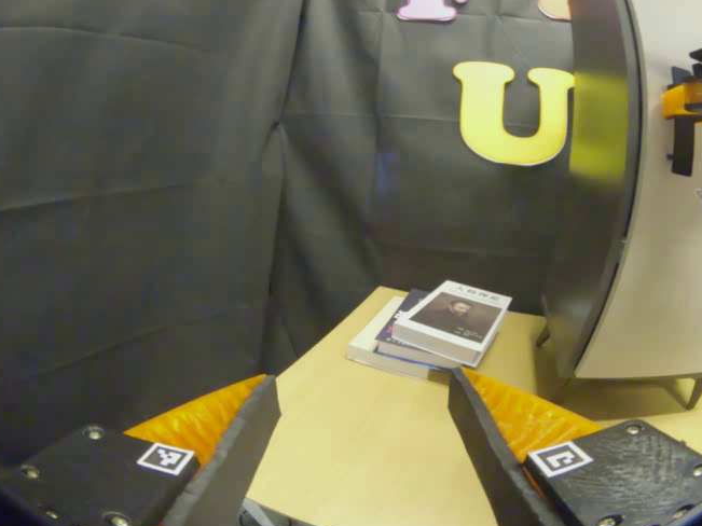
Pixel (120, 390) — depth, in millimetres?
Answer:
700 millimetres.
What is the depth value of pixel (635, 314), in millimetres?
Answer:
360 millimetres.
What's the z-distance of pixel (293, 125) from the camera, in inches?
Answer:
37.9 inches.
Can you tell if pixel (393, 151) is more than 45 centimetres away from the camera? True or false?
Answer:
True.
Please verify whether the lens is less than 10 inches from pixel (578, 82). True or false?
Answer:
False.
